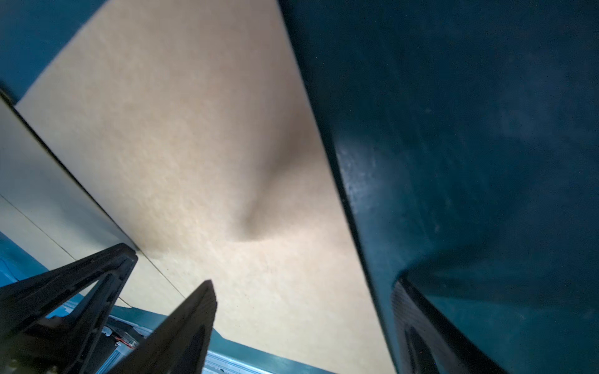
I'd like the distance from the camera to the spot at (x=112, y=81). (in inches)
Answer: 3.5
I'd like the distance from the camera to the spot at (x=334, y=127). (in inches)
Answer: 2.7
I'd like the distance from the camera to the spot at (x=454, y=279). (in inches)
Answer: 3.2
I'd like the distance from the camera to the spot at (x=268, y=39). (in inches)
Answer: 2.4
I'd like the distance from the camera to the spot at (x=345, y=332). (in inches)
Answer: 5.1
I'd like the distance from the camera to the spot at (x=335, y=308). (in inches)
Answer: 4.7
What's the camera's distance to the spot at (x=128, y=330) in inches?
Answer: 15.2
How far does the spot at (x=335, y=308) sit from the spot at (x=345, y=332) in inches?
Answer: 0.9
